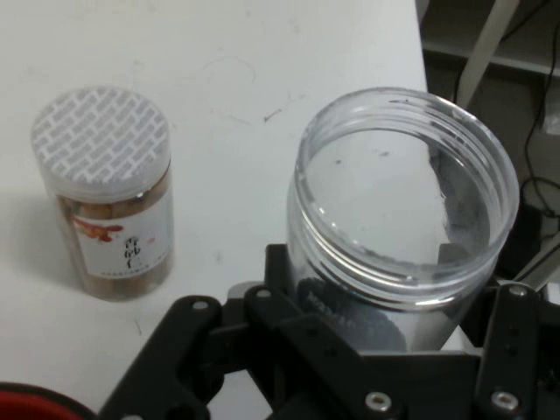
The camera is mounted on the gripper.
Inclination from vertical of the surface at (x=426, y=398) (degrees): 49 degrees
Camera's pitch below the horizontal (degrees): 54 degrees
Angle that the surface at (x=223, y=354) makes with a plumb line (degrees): 30 degrees
